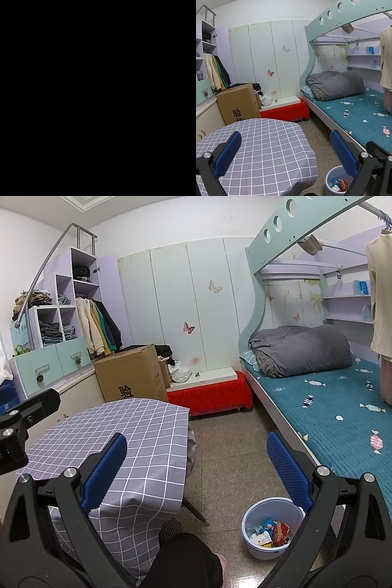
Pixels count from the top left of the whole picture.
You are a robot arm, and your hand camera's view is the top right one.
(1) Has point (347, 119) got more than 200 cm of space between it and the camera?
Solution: no
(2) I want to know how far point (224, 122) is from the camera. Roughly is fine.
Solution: 120 cm
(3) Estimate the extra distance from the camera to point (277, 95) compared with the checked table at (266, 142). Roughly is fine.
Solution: 156 cm
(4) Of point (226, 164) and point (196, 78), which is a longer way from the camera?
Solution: point (196, 78)
